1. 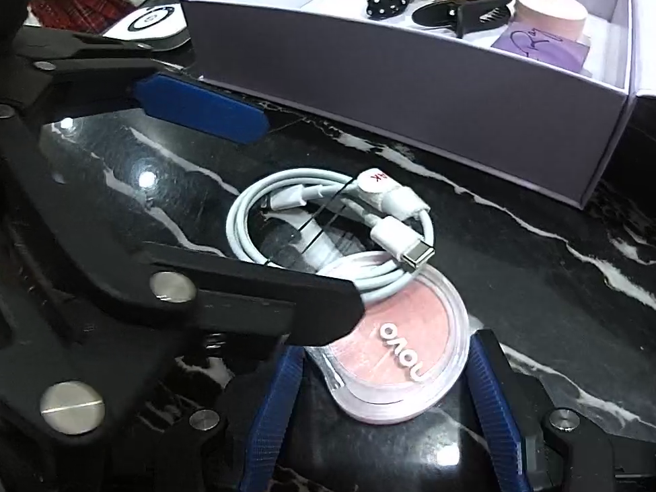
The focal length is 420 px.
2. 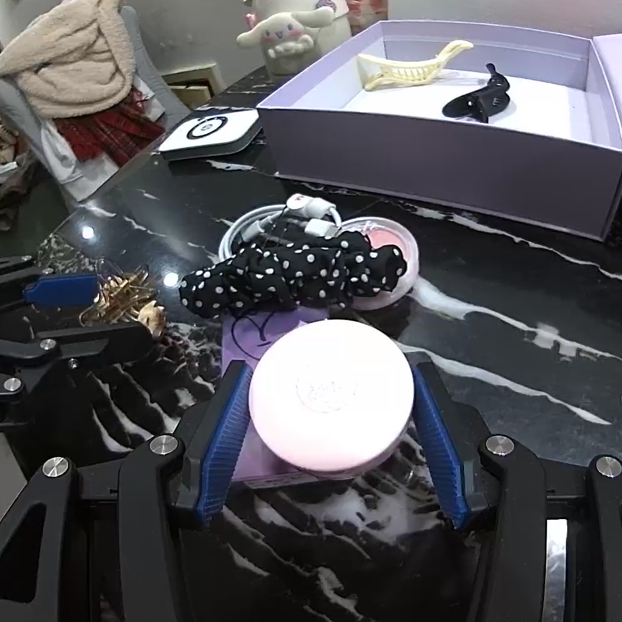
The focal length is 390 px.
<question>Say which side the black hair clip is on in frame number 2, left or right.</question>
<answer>right</answer>
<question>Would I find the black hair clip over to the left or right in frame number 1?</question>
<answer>right</answer>
